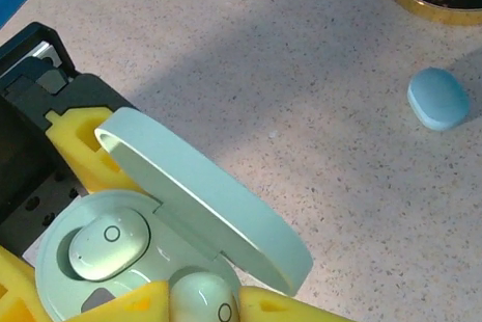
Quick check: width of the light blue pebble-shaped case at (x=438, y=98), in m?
0.046m
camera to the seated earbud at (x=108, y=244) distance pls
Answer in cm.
10.4cm
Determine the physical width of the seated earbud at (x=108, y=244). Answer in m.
0.015m
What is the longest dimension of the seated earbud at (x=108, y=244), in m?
0.022m
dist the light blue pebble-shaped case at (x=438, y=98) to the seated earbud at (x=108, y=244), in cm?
36.2cm
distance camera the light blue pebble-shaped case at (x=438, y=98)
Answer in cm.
36.5cm
